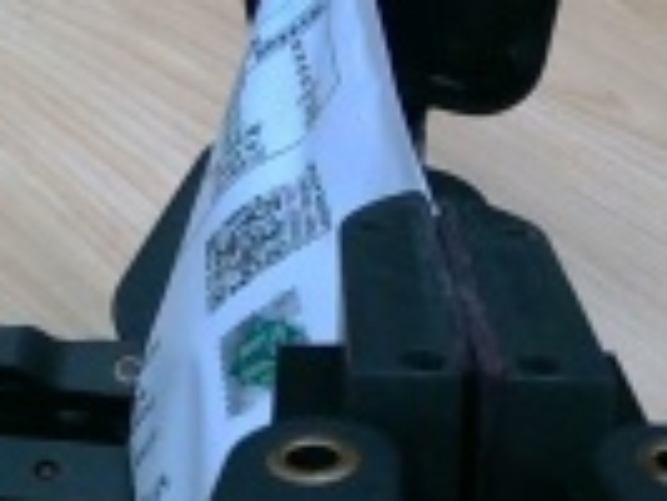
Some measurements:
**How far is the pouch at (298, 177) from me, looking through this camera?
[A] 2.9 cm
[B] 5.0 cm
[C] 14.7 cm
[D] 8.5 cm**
[C] 14.7 cm

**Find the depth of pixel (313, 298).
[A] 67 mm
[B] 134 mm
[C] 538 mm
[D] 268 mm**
[B] 134 mm

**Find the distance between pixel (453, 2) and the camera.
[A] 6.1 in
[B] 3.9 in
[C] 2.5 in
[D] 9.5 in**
[D] 9.5 in

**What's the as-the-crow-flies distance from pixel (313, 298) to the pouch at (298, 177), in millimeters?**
20 mm

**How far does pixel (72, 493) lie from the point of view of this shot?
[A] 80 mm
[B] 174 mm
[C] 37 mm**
[B] 174 mm

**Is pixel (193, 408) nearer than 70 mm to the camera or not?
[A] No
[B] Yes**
[A] No

